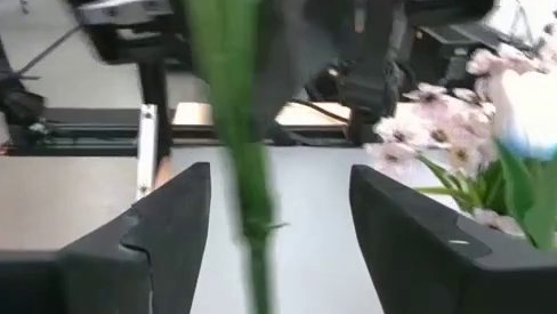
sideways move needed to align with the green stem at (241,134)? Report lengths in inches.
0.5 inches to the left
